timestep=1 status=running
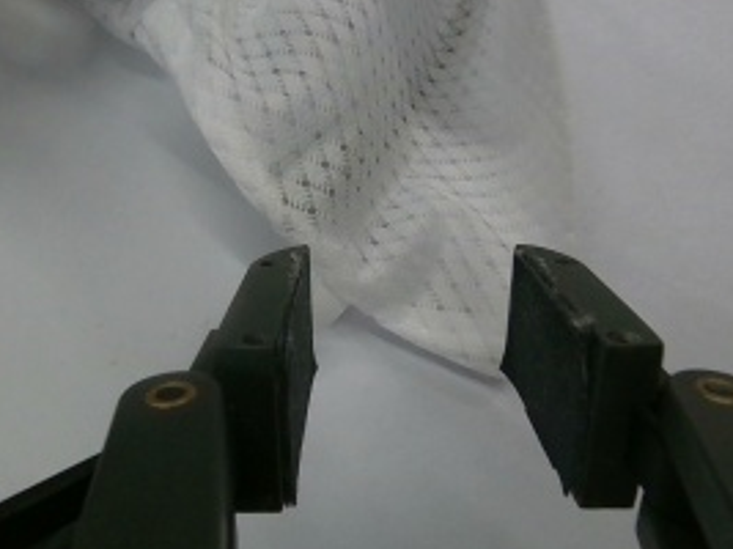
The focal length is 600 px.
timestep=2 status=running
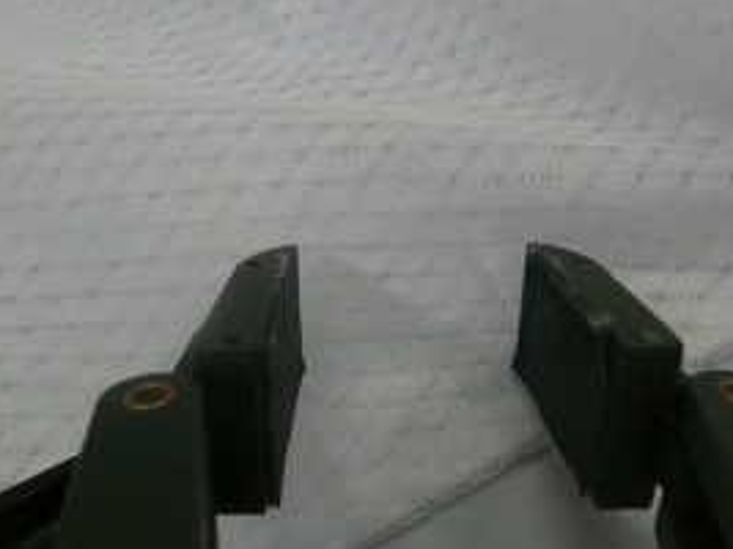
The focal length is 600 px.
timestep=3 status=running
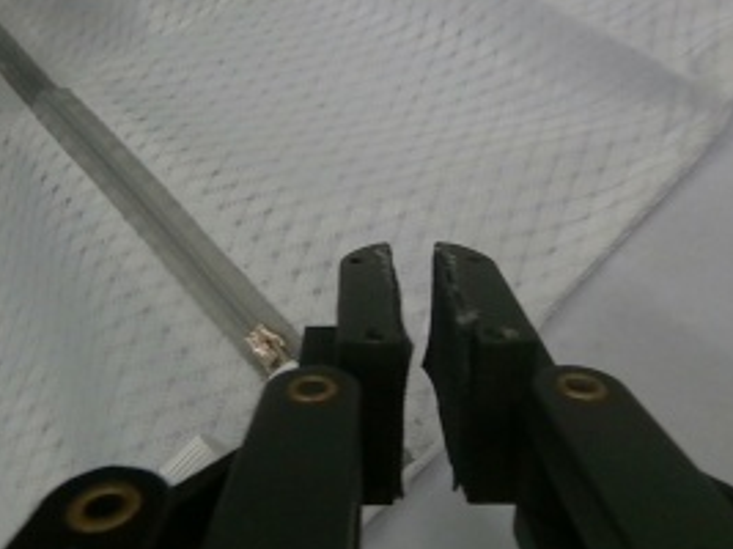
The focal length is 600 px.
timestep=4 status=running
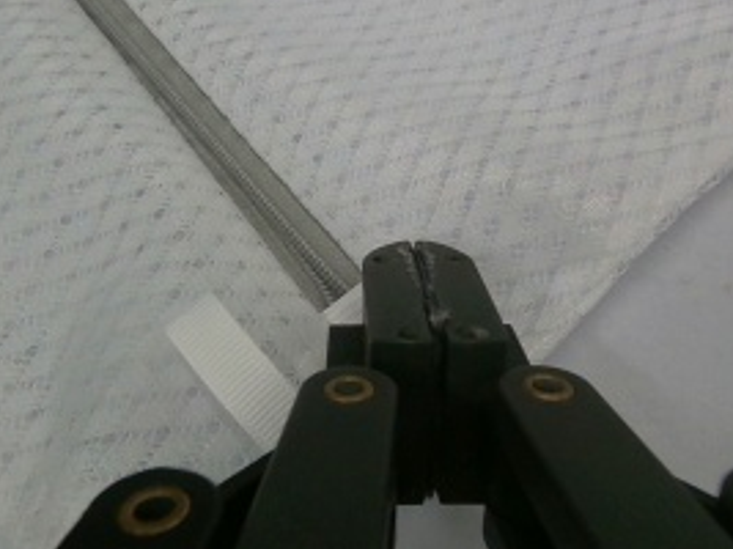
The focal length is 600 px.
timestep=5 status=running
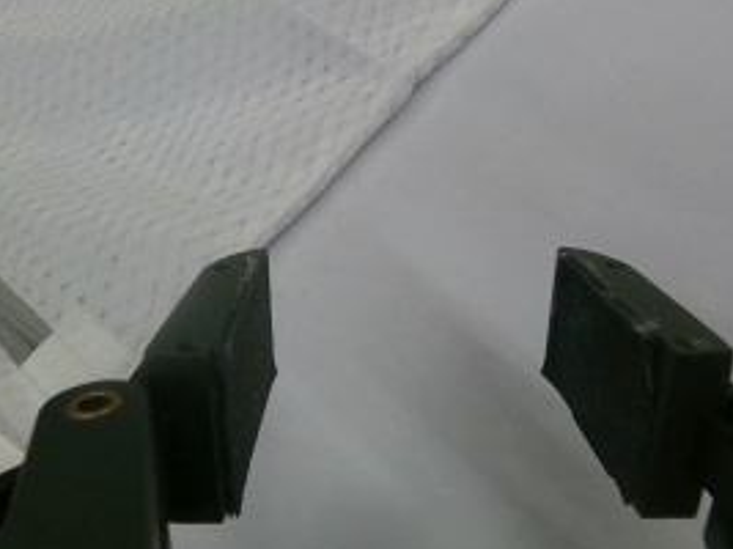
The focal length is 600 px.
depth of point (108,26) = 22.5 centimetres.
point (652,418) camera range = 7.2 centimetres.
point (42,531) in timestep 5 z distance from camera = 5.2 centimetres.
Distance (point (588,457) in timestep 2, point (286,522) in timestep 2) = 4.9 centimetres.
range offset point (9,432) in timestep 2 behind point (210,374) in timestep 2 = 5.0 centimetres.
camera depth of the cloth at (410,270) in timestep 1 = 15.0 centimetres.
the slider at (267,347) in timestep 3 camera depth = 15.7 centimetres.
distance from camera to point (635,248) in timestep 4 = 11.3 centimetres.
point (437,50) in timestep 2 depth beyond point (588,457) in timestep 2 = 9.2 centimetres.
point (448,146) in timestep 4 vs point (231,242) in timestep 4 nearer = Point (231,242) in timestep 4.
